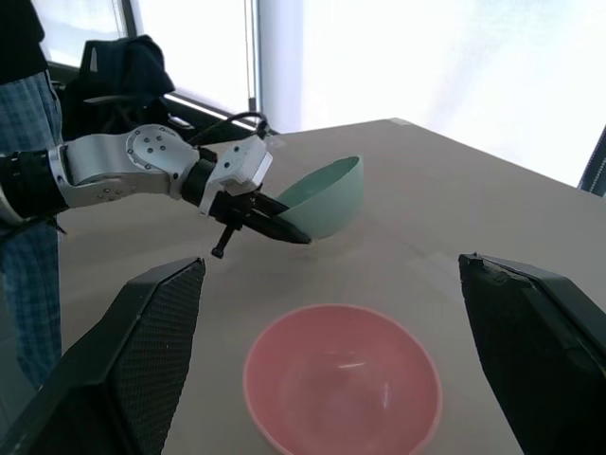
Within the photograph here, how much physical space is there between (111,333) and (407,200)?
1.856 ft

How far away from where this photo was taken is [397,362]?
298mm

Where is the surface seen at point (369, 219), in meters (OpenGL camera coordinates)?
(0.105, 0.012, -0.532)

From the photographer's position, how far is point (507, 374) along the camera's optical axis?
77mm

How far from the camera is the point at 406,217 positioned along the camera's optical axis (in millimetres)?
542

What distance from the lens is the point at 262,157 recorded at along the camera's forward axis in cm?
36.3

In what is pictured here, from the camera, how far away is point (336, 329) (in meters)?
0.313

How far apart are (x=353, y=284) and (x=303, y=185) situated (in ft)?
0.603

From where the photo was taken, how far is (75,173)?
343mm

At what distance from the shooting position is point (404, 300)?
38.9cm

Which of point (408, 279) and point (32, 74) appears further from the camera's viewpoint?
point (32, 74)

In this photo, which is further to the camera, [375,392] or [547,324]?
[375,392]

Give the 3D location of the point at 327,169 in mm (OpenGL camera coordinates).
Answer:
(43, 82, -526)

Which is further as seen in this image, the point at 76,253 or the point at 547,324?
the point at 76,253

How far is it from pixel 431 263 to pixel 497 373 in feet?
1.265

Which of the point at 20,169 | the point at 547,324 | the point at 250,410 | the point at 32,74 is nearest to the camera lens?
the point at 547,324

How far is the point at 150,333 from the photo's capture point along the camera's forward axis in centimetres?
6.8

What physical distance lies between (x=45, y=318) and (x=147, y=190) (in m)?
0.735

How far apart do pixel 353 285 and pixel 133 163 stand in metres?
0.256

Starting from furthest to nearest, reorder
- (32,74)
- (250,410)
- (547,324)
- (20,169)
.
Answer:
(32,74) → (20,169) → (250,410) → (547,324)

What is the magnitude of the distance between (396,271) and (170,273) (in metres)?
0.380

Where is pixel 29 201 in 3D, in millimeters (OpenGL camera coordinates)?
(-243, 24, -337)

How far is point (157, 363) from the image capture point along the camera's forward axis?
7.0cm
